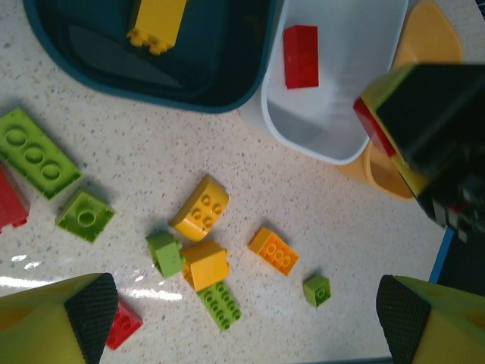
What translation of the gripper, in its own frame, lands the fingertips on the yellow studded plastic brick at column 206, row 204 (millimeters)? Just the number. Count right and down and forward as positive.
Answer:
(-40, 78, 179)
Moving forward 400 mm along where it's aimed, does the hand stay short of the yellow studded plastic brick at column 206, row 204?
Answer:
No.
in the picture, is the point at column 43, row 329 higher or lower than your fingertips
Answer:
Lower.
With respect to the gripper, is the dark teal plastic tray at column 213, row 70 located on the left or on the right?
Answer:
left
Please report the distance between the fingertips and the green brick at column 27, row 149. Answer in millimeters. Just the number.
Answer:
203
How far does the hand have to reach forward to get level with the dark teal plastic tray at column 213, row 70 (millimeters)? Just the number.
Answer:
234
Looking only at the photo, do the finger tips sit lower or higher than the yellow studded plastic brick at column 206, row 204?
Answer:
Lower.
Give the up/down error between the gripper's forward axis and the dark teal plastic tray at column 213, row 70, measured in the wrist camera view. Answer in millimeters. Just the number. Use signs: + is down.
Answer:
-39
